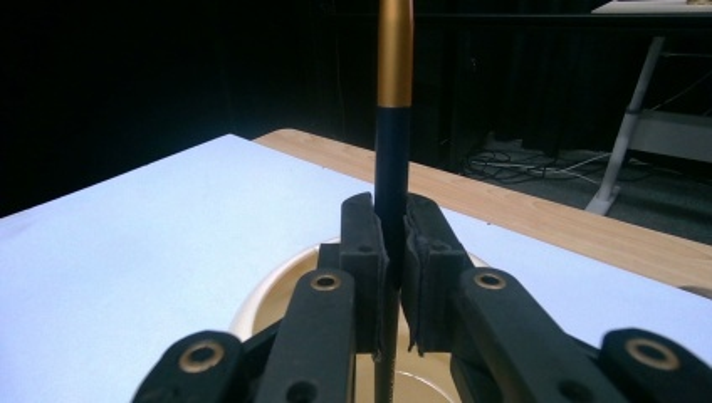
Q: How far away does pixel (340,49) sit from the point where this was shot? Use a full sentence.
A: The distance from the camera to pixel (340,49) comes out to 1.43 m.
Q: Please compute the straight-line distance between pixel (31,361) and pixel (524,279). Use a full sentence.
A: The vector from pixel (31,361) to pixel (524,279) has a length of 0.32 m.
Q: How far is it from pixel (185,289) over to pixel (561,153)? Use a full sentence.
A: The direct distance between pixel (185,289) and pixel (561,153) works out to 2.06 m.
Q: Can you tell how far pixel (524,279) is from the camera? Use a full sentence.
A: In camera coordinates, pixel (524,279) has a depth of 0.26 m.
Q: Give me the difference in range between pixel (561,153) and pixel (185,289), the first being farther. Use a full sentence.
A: The front-to-back separation from pixel (185,289) back to pixel (561,153) is 1.64 m.
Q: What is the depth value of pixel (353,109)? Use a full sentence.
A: In camera coordinates, pixel (353,109) has a depth of 1.56 m.
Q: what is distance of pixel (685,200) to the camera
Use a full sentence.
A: From where the picture was taken, pixel (685,200) is about 1.52 m away.
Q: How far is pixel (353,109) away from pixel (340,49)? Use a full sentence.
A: Measured in 3D, the distance from pixel (353,109) to pixel (340,49) is 0.25 m.
